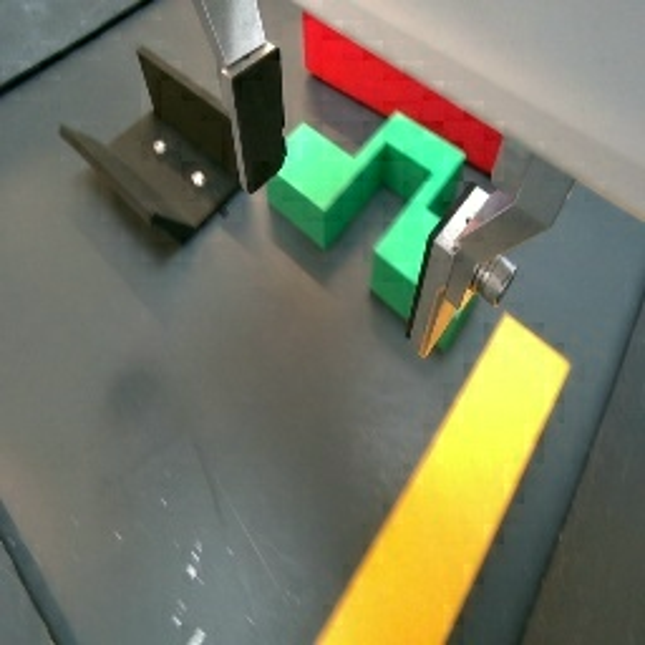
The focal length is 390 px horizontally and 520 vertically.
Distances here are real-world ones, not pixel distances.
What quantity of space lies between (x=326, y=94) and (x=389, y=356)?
0.221 metres

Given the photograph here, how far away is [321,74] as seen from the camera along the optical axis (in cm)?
37.6

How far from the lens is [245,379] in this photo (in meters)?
0.246

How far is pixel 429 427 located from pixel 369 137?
20.4 centimetres

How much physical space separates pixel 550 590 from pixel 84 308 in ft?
0.998

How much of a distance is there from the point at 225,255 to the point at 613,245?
28.4 cm

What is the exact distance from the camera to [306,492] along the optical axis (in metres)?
0.216

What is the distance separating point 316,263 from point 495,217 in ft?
0.637

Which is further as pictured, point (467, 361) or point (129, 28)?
point (129, 28)

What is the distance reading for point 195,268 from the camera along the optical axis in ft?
0.940

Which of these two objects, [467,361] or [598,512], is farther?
[467,361]

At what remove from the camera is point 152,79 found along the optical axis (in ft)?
1.093

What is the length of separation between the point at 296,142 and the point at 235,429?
0.166m

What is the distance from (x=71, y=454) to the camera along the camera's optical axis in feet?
0.753

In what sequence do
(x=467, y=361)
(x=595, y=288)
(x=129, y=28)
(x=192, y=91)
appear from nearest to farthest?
1. (x=467, y=361)
2. (x=595, y=288)
3. (x=192, y=91)
4. (x=129, y=28)

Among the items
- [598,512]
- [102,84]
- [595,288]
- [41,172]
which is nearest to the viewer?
[598,512]

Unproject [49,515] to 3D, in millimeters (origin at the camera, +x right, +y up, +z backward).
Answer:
(-147, -80, -215)

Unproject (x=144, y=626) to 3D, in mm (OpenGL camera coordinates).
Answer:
(-84, -112, -191)

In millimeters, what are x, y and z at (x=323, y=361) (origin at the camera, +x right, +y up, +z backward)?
(5, -19, -250)

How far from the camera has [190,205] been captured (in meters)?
0.306

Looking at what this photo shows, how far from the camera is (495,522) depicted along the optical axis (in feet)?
0.563

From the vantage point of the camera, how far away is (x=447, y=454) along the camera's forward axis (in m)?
0.185
